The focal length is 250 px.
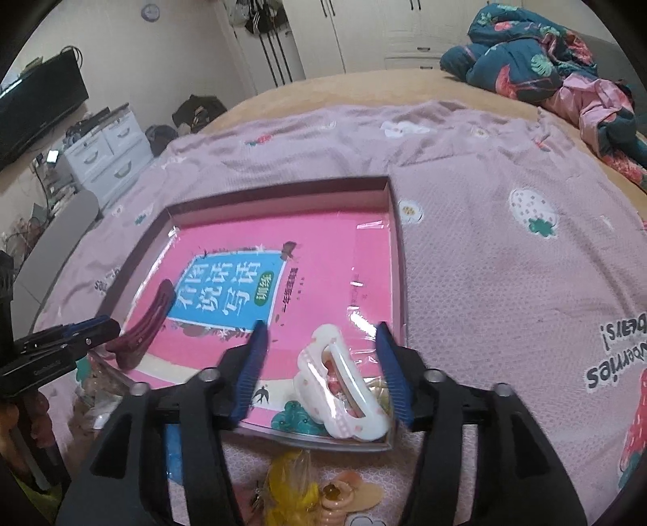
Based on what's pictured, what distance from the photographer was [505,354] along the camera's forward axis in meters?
0.124

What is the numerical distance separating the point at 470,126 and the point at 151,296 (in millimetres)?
564

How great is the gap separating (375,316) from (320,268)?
67 millimetres

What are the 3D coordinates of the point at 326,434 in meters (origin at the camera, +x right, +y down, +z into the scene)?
(0.003, 0.104, 0.128)

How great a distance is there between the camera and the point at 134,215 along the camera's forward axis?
392mm

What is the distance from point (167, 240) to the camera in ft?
0.991

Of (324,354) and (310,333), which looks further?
(310,333)

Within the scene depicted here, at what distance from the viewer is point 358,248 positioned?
221mm

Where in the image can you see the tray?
[395, 242]

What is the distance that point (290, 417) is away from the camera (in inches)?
5.51

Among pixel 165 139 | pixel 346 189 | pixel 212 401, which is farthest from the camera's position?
pixel 165 139

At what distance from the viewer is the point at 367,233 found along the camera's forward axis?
9.08 inches

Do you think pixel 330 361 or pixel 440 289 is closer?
pixel 330 361

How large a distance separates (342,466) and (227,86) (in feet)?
10.930

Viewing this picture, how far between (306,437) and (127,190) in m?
1.554

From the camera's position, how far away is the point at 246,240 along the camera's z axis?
0.864 ft

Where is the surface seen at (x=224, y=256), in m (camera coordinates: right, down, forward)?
(-0.103, -0.010, 0.250)

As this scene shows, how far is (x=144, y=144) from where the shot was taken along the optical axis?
1.124 m
